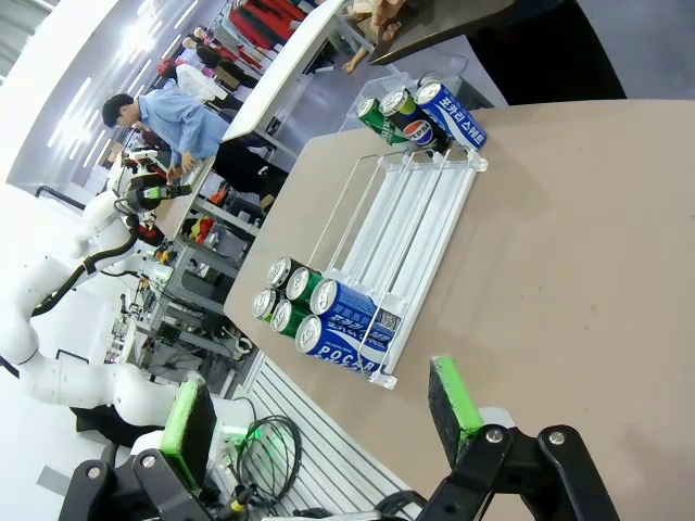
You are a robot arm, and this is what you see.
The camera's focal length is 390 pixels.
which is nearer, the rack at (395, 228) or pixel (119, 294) rack at (395, 228)
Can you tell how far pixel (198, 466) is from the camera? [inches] 4.2
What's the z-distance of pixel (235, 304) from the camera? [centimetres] 108.8
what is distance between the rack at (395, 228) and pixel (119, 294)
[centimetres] 312.4
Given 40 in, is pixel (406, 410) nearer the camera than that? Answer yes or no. Yes.
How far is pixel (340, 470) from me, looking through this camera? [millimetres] 740
